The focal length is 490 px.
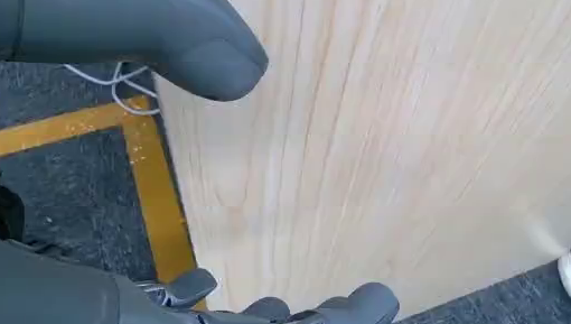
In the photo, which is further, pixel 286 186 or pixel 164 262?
pixel 164 262

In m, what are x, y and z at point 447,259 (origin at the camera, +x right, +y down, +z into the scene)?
(0.181, 0.110, 0.548)

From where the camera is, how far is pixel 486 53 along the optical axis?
254 mm

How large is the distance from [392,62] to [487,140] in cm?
14.6

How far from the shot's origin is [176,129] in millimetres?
206

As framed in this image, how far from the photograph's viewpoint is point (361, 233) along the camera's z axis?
1.256 feet

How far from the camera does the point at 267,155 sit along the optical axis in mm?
248

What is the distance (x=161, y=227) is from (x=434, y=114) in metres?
0.573

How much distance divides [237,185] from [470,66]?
137 millimetres

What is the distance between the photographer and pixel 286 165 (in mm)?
262

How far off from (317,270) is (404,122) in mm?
182

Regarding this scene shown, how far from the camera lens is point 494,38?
0.246 meters

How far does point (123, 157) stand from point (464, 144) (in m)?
0.639

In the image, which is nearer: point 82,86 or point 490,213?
point 490,213

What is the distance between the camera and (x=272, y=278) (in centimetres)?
38.8

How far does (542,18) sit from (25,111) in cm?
85.0

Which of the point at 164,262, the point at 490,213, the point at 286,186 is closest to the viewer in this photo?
the point at 286,186

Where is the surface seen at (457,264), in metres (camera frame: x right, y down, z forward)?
(0.203, 0.121, 0.578)

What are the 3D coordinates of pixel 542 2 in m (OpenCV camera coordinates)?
(0.124, -0.077, 0.238)

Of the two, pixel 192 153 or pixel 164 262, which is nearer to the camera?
pixel 192 153

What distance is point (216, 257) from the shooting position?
1.040ft

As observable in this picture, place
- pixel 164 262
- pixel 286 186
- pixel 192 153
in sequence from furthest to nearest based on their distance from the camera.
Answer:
pixel 164 262 → pixel 286 186 → pixel 192 153

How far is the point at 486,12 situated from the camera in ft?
0.746
